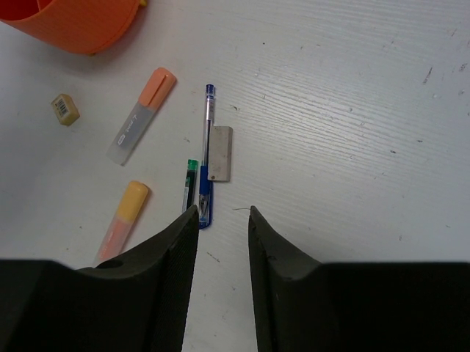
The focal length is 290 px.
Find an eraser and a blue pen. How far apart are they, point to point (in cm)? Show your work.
Eraser: pixel (221, 133), depth ≈ 28.7 cm
Blue pen: pixel (204, 183), depth ≈ 29.4 cm
Difference in the image plane ≈ 5.3 cm
Depth difference = 29.4 - 28.7 = 0.7 cm
Straight-line distance = sqrt(difference in the image plane^2 + depth difference^2) = sqrt(5.3^2 + 0.7^2) = 5.3 cm
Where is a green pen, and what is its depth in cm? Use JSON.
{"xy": [189, 185], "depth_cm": 30.0}
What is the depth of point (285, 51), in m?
0.277
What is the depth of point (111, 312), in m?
0.052
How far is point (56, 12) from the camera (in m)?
0.254
